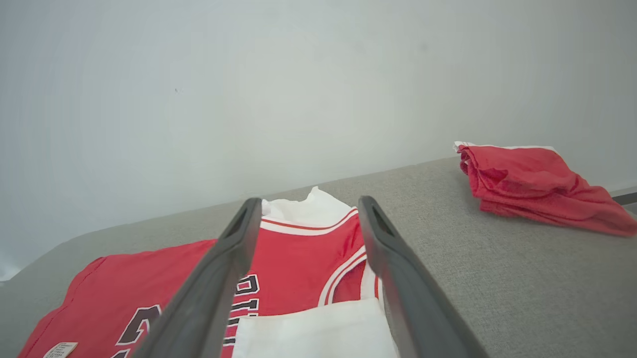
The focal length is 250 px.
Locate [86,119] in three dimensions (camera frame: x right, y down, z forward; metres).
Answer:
(-0.601, -0.202, 0.614)

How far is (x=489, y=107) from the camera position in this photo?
0.58 metres

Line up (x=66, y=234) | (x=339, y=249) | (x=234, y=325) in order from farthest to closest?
(x=66, y=234)
(x=339, y=249)
(x=234, y=325)

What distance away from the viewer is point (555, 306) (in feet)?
0.65

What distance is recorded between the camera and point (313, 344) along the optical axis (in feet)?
0.69

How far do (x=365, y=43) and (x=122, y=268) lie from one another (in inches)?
24.44

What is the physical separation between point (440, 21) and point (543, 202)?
0.45 meters

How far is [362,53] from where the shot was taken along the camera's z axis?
539 millimetres

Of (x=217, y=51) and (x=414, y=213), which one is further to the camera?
(x=217, y=51)

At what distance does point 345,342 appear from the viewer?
0.21 m

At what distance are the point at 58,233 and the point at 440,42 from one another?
4.054ft

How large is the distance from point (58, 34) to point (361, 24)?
2.286ft

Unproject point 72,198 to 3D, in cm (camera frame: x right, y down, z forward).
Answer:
(-73.9, 0.3, 71.2)

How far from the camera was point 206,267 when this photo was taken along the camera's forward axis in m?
0.07

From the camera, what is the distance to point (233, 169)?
664 millimetres

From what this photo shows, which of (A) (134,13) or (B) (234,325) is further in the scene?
(A) (134,13)

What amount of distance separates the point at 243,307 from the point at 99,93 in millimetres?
679

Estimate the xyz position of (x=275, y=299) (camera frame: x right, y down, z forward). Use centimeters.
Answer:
(-4.5, 10.8, 25.9)

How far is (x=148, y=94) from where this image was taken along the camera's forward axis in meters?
0.59

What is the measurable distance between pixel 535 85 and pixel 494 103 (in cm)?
9.7

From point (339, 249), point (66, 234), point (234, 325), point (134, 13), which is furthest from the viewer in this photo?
point (66, 234)

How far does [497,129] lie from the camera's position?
599 mm
